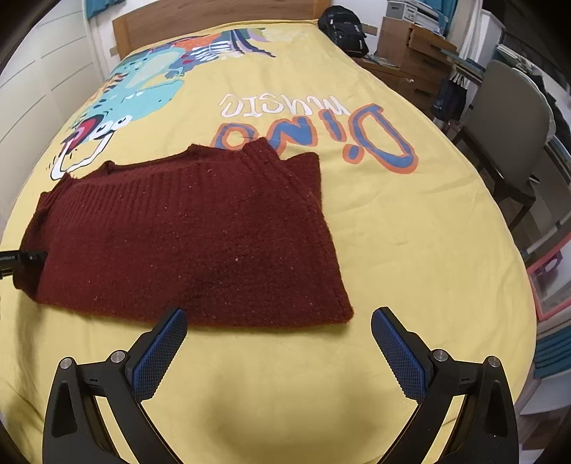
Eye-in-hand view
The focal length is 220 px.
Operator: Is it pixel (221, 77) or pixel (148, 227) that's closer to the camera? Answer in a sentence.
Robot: Pixel (148, 227) is closer to the camera.
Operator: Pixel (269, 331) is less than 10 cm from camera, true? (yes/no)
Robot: No.
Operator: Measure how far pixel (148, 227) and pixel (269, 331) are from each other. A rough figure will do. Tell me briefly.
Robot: roughly 18 cm
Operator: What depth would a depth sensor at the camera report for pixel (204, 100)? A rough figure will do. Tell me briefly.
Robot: Roughly 41 cm.
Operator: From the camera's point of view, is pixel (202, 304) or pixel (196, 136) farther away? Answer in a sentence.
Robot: Pixel (196, 136) is the farther one.
